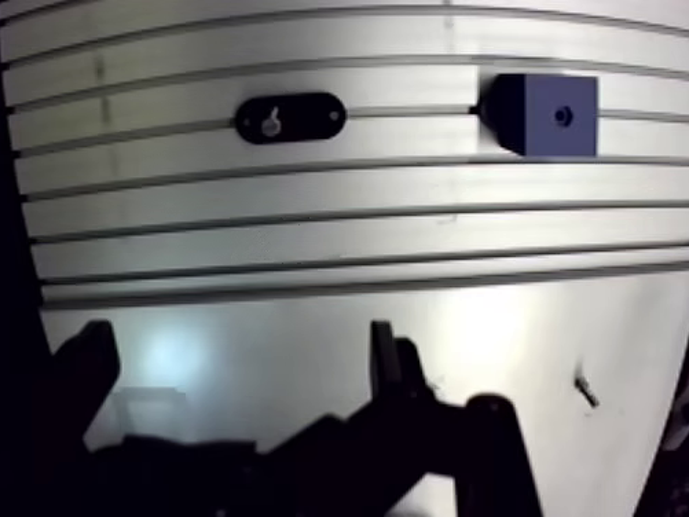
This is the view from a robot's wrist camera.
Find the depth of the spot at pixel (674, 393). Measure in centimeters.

The depth is 60.9 centimetres.

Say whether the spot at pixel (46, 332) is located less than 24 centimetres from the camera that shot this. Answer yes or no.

no

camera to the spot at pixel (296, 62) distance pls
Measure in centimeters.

47.7 centimetres or so.

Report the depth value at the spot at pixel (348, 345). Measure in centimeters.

About 55.2 centimetres.

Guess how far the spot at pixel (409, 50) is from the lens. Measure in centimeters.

It's about 47.1 centimetres away.

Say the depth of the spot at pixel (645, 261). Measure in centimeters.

About 55.1 centimetres from the camera.

